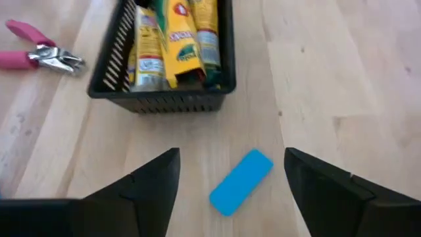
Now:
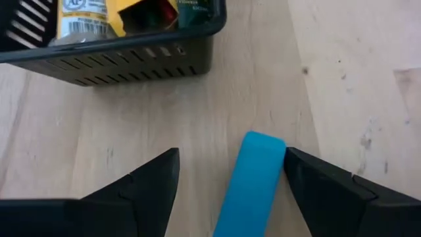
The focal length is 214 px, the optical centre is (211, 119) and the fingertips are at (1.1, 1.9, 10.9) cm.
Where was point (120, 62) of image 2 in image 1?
[169, 102]
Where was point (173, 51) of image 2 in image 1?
[203, 98]
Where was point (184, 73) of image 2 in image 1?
[204, 109]
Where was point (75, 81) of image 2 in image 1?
[133, 110]
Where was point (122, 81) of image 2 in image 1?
[161, 112]
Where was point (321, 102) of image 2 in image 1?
[289, 133]
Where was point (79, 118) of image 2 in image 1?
[129, 135]
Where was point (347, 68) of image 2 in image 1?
[306, 114]
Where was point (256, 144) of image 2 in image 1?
[253, 157]
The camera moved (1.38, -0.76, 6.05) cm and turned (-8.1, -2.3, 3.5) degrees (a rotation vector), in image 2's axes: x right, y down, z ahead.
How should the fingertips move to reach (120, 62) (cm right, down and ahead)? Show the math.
Match in image 1: (169, 102)
Lens distortion: small
Corrected for the turn = (169, 102) rotated by (8.1, 2.3, -3.5) degrees = (175, 74)
Shift in x = 175 - 120 = 55 px
Pixels from centre = 175 - 211 = -36 px
Depth = (focal length * move right - pixels from centre * move ahead) / shift = (214 * 1.38 - (-36) * 6.05) / 55 = (295.32 - (-217.8)) / 55 = 513.12 / 55 = 9.3 cm
Right of the camera = (x - centre x) * depth / focal length = (120 - 211) * 9.3 / 214 = -4.0 cm
Down from the camera = (y - centre y) * depth / focal length = (62 - 119) * 9.3 / 214 = -2.5 cm
Offset = (right, down, depth) - fingertips = (-4.0, -2.5, 9.3) - (1.1, 1.9, 10.9) = (-5.1, -4.4, -1.6) cm
Is that point where the fingertips would close? no
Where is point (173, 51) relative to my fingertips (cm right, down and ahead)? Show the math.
Match in image 1: (203, 98)
Lens distortion: small
Corrected for the turn = (203, 98) rotated by (8.1, 2.3, -3.5) degrees = (209, 67)
Shift in x = 209 - 173 = 36 px
Pixels from centre = 209 - 211 = -2 px
Depth = (focal length * move right - pixels from centre * move ahead) / shift = (214 * 1.38 - (-2) * 6.05) / 36 = (295.32 - (-12.1)) / 36 = 307.42 / 36 = 8.5 cm
Right of the camera = (x - centre x) * depth / focal length = (173 - 211) * 8.5 / 214 = -1.5 cm
Down from the camera = (y - centre y) * depth / focal length = (51 - 119) * 8.5 / 214 = -2.7 cm
Offset = (right, down, depth) - fingertips = (-1.5, -2.7, 8.5) - (1.1, 1.9, 10.9) = (-2.6, -4.6, -2.4) cm
Is that point where the fingertips would close? no
